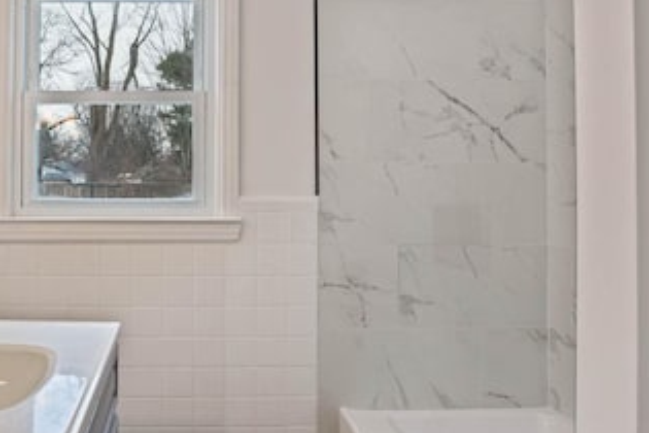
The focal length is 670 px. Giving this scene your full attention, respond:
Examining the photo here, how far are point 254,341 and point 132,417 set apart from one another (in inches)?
20.1

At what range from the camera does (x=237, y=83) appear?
2.34m

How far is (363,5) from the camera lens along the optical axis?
243cm

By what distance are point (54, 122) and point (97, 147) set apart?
7.3 inches

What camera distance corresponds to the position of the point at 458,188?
252cm

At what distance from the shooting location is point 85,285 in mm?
2269

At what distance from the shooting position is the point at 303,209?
2409mm

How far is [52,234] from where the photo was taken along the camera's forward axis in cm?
223

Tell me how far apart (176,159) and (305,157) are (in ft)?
1.56

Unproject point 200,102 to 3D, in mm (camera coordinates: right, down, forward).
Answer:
(-458, -422, 2413)

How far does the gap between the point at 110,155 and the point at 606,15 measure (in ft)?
6.14

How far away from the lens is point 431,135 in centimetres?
249

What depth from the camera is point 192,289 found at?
235 centimetres

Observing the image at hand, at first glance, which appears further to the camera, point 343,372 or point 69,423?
point 343,372

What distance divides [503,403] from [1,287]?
6.01ft

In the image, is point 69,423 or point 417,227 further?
point 417,227

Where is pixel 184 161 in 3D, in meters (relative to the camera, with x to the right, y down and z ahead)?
(-0.52, -0.20, 2.42)

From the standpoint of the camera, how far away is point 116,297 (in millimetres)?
2287

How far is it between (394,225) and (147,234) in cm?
88

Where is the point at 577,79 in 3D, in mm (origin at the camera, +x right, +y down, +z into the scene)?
(308, -174, 916)

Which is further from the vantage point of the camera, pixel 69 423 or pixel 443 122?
pixel 443 122
